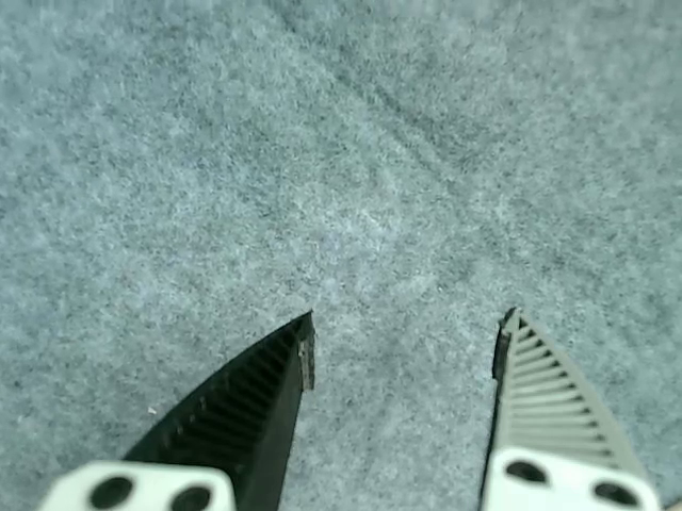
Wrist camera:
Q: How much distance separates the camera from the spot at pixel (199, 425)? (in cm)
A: roughly 8.8 cm
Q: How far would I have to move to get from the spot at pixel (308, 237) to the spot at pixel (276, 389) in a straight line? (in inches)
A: roughly 2.1 in
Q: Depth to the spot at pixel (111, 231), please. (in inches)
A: roughly 5.6 in
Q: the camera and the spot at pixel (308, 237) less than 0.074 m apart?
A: nope
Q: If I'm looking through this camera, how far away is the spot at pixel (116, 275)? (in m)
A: roughly 0.144 m
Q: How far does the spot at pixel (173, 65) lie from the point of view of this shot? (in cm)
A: roughly 13.2 cm
